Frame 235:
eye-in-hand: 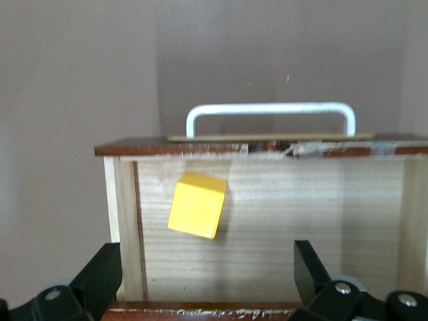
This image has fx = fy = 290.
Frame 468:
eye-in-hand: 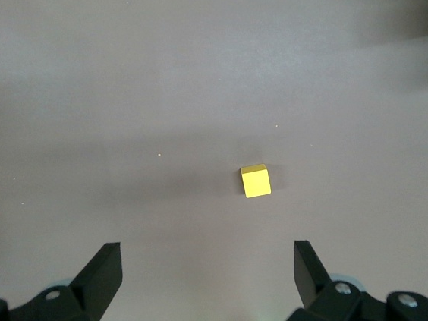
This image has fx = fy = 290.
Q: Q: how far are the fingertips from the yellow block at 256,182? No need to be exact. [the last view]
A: 0.41 metres.
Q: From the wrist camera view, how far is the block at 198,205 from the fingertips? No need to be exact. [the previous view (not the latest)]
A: 0.13 metres.
